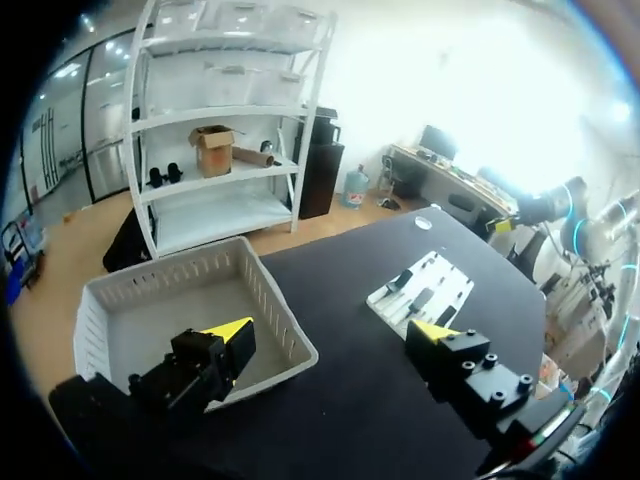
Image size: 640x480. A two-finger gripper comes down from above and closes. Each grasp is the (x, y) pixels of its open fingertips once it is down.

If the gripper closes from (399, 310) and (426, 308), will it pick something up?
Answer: No

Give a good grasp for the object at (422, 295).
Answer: [[410, 296], [426, 311]]

